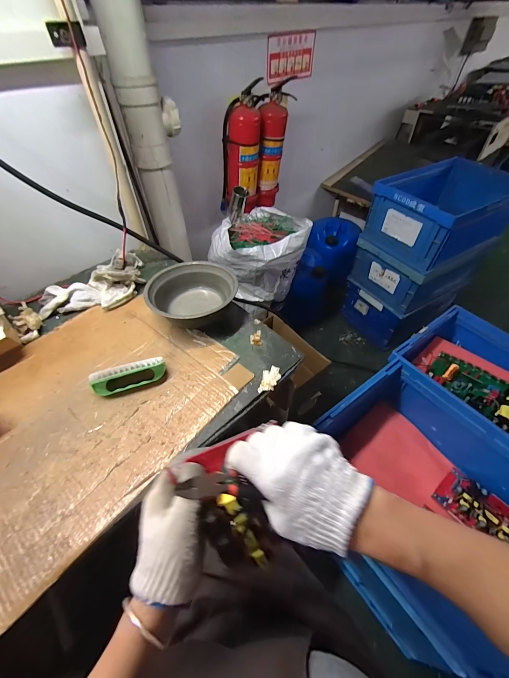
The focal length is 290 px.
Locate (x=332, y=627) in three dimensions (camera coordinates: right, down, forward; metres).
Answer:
(0.114, 0.420, 0.420)

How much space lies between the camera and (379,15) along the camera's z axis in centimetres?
140.5

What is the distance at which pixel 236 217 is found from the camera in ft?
3.717

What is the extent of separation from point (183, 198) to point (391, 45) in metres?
1.478

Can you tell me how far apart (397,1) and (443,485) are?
85.53 inches

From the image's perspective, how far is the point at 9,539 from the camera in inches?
14.39

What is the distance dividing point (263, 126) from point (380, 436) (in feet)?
3.967

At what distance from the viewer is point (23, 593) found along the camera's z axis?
0.335m

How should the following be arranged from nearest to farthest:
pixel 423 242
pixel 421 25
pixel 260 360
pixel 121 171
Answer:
pixel 260 360 < pixel 121 171 < pixel 423 242 < pixel 421 25

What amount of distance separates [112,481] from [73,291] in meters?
0.436

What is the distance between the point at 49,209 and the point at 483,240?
5.204 feet

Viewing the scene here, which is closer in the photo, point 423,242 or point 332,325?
point 423,242

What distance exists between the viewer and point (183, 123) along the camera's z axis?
3.560 feet

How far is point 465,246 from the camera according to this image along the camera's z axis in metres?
1.152

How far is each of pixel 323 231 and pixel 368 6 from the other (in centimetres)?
97.6

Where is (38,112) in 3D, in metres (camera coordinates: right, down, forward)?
(-0.437, -0.458, 0.584)

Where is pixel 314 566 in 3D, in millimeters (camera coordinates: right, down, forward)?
(191, 719, 912)

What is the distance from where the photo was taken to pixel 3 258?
0.724 meters

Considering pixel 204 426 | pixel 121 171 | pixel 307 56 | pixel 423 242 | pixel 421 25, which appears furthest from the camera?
pixel 421 25

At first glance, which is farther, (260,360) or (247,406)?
(260,360)

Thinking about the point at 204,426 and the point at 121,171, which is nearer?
the point at 204,426

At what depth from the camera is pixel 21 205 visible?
75.7 centimetres

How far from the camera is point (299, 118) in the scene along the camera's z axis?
5.030 ft
